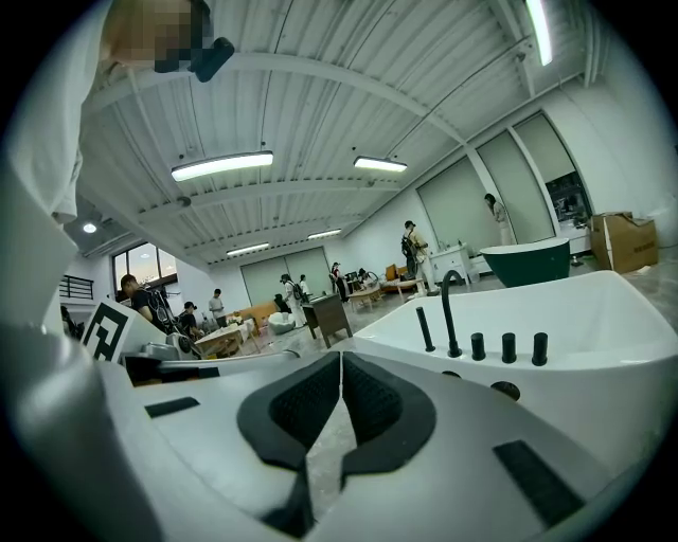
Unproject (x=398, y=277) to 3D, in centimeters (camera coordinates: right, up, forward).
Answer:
(181.5, -19.7, 486.7)

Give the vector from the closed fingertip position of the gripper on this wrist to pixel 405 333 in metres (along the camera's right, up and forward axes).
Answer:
(0.384, -0.315, 0.765)

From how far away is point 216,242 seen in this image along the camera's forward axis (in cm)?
355.3

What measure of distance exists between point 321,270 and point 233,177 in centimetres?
388.8

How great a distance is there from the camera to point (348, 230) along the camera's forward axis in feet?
19.47

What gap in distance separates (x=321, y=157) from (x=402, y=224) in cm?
313.5

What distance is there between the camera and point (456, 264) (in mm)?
2953

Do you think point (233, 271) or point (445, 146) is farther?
point (233, 271)

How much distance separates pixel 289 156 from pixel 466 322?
2.79m

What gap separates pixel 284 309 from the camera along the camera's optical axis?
5.45 metres

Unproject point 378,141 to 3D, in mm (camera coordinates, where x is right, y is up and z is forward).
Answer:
(629, 2184, 2210)

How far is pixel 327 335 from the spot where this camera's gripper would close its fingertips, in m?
2.43

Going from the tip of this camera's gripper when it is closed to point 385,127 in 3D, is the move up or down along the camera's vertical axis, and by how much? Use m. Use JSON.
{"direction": "up", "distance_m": 2.276}

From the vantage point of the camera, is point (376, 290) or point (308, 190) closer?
point (308, 190)

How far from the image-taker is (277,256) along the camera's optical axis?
5.19 m

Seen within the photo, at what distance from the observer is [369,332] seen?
104.3 centimetres

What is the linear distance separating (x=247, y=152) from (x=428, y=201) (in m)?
4.03

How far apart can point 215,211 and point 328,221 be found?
3201 mm

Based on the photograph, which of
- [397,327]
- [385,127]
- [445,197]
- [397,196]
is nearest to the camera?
[397,327]

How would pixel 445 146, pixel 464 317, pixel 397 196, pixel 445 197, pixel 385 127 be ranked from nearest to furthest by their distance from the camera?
pixel 464 317
pixel 385 127
pixel 445 146
pixel 445 197
pixel 397 196

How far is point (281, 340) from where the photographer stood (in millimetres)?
3600

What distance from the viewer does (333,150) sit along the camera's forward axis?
86.41 inches

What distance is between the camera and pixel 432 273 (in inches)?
125.82

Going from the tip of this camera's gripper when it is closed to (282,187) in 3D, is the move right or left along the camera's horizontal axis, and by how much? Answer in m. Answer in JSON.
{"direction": "left", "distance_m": 1.013}

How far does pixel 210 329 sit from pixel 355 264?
5.69 m

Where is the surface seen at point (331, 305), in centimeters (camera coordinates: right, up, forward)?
(-15.5, -52.4, 244.1)

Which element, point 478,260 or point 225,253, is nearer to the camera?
point 478,260
